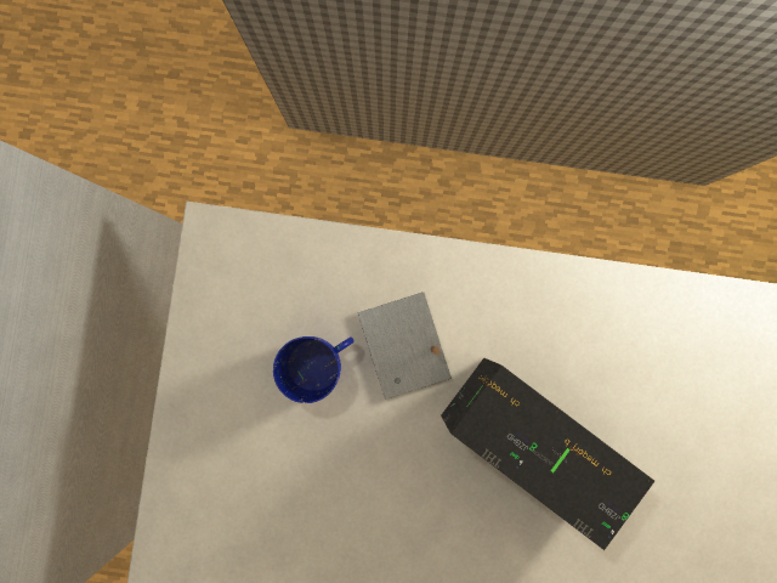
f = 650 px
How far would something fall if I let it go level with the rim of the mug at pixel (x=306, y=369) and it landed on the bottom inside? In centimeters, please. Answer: 8.7
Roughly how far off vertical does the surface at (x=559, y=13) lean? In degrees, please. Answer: 0
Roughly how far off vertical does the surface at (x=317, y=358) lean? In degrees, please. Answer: 90
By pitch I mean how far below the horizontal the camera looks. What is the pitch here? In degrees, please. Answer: 88
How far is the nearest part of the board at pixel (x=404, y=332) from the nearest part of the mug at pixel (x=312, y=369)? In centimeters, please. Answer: 2.6
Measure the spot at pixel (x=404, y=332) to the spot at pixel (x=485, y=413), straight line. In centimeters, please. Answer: 19.9
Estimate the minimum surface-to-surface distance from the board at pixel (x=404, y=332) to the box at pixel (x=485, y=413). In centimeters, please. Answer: 2.1
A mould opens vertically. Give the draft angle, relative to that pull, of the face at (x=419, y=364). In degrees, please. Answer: 90
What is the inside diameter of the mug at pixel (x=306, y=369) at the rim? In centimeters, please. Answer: 8.6
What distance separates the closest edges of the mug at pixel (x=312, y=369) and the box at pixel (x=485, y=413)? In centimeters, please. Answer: 15.9
